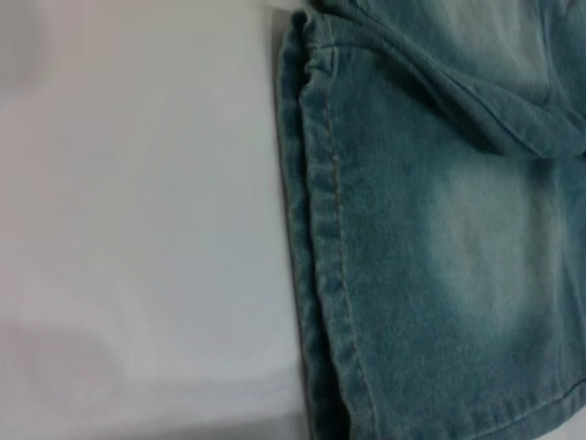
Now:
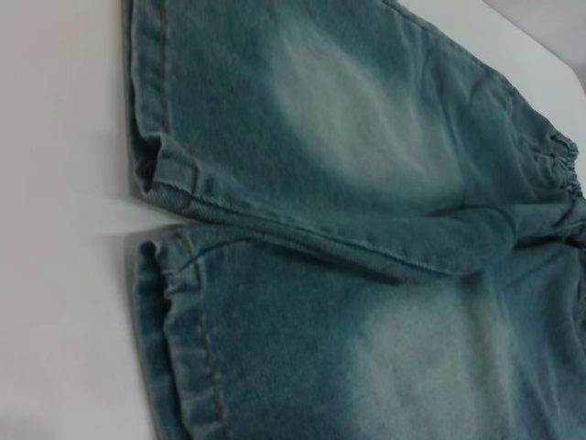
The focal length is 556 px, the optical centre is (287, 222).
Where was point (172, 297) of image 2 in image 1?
[312, 71]
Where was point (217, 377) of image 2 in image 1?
[336, 158]
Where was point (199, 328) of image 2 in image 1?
[325, 112]
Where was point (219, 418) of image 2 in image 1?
[334, 191]
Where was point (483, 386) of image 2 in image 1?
[534, 266]
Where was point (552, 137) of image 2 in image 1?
out of view
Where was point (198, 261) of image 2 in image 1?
[334, 49]
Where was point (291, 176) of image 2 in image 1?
[410, 15]
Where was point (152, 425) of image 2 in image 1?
[280, 176]
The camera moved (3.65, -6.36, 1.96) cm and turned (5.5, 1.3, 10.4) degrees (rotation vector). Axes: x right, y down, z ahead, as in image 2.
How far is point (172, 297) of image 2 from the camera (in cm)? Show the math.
Match in image 1: (312, 71)
Lens distortion: small
With the camera's turn undone = (312, 71) rotated by (-5.5, -1.3, -10.4) degrees = (277, 126)
Shift in y = 126 − 297 = -171 px
Pixels from centre = 126 − 222 = -96 px
Depth = (focal length × move down − pixels from centre × move ahead) / shift = (556 × (-6.36) − (-96) × 1.96) / (-171) = (-3536.16 − (-188.16)) / (-171) = -3348 / (-171) = 19.6 cm
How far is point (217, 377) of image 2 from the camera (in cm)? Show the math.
Match in image 1: (336, 158)
Lens distortion: small
With the camera's turn undone = (336, 158) rotated by (-5.5, -1.3, -10.4) degrees = (316, 205)
Shift in y = 205 − 377 = -172 px
Pixels from centre = 205 − 222 = -17 px
Depth = (focal length × move down − pixels from centre × move ahead) / shift = (556 × (-6.36) − (-17) × 1.96) / (-172) = (-3536.16 − (-33.32)) / (-172) = -3502.84 / (-172) = 20.4 cm
